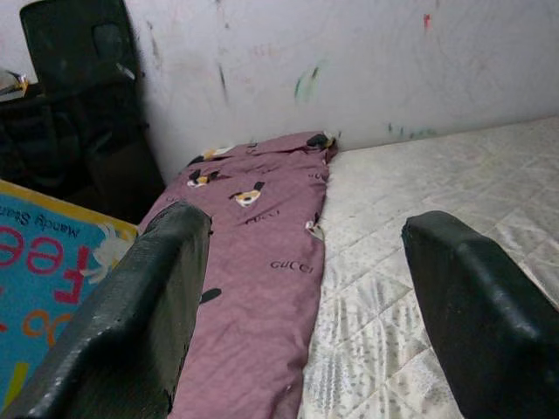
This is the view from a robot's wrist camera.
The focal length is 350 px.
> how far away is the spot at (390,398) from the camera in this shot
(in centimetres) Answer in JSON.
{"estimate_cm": 48.2}
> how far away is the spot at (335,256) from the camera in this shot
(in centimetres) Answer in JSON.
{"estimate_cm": 79.5}
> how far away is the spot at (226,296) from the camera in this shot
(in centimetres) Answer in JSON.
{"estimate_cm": 73.0}
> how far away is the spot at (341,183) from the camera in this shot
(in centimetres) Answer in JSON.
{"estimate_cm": 111.2}
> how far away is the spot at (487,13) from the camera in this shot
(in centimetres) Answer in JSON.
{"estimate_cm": 110.3}
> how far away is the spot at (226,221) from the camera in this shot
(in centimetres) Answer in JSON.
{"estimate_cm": 101.3}
